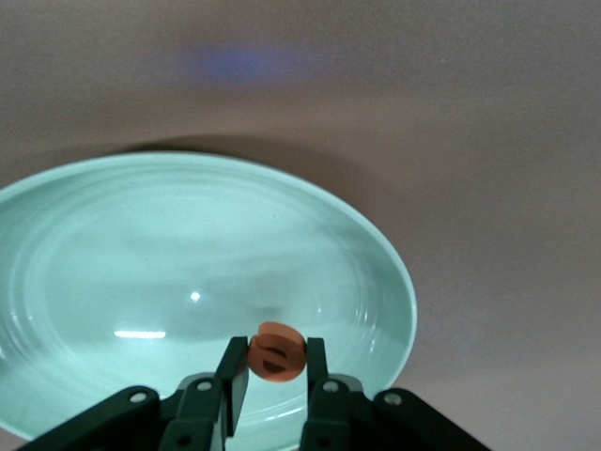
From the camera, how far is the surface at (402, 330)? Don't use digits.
Seventeen centimetres.
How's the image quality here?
Somewhat soft and grainy, with dim lighting
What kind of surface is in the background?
A plain greyish-brown surface
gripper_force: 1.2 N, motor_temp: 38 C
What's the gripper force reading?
1.2 N
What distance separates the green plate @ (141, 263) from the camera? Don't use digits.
Fifteen centimetres.
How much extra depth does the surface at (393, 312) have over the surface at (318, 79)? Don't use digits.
Four centimetres.
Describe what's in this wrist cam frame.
A black two-finger gripper holds a small orange-brown rounded object over a pale mint-green dish on a plain greyish-brown surface.
